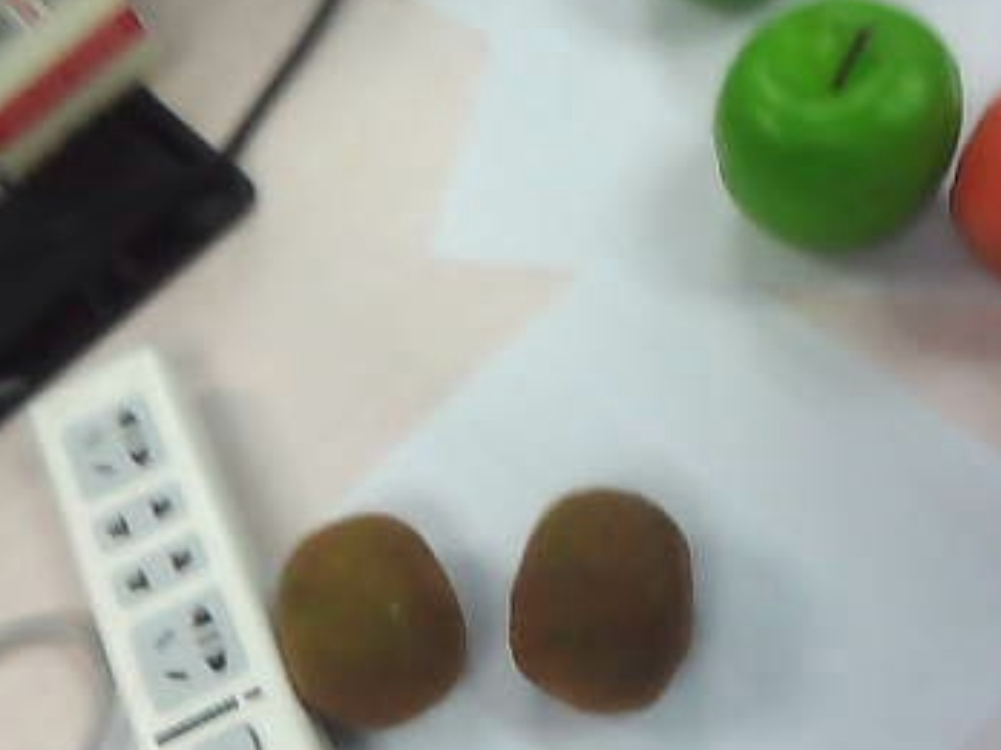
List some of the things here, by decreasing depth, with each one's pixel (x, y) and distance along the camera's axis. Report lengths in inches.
1. brown kiwi: [369, 625], 16.0 in
2. brown kiwi: [605, 584], 15.5 in

